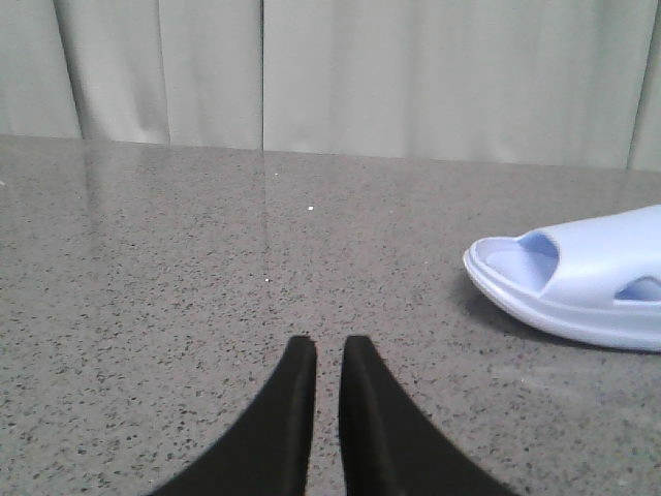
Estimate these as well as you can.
d_depth(the spot at pixel (541, 132), the spot at pixel (501, 430))	384 mm
depth reading for the spot at pixel (147, 235)	398 mm
depth order the spot at pixel (494, 451) vs the spot at pixel (499, 373) - farther	the spot at pixel (499, 373)
the spot at pixel (508, 220)/the spot at pixel (42, 390) farther from lens	the spot at pixel (508, 220)
